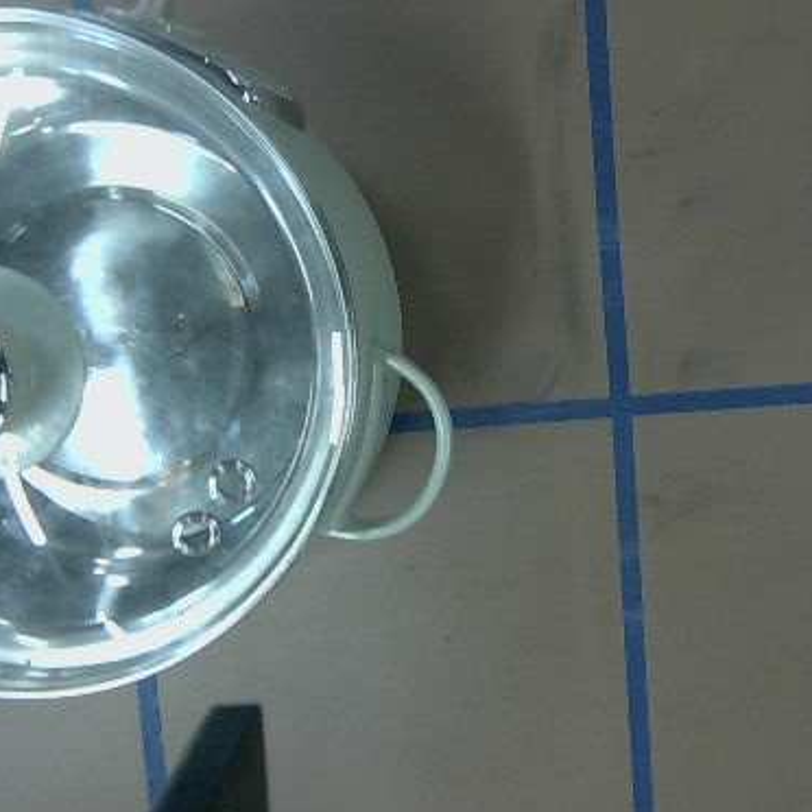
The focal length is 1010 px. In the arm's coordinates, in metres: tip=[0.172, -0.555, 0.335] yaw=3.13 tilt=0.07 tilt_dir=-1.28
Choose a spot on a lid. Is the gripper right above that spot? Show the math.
Lid: at (70, 337)
Going straight down, the gripper lands at: (532, 449)
Error right in the image ~ -0.152 m
Error up in the image ~ 0.060 m
Image right, in the arm's axes = (cos(yaw), sin(yaw)) = (cos(3.13), sin(3.13)) = (-1.000, 0.012)
Image up, in the arm's axes = (-sin(yaw), cos(yaw)) = (-0.012, -1.000)
Move = error right * image right + error up * image up = -0.152 * (-1.000, 0.012) + 0.060 * (-0.012, -1.000) = (0.151, -0.062) m
Goal = tip + move = (0.172, -0.555) + (0.151, -0.062) = (0.323, -0.617) m
Length of the move = sqrt(0.151**2 + (-0.062)**2) = 0.163 m
Lined up (within 0.02 m)? 0.163 >= 0.02, so no
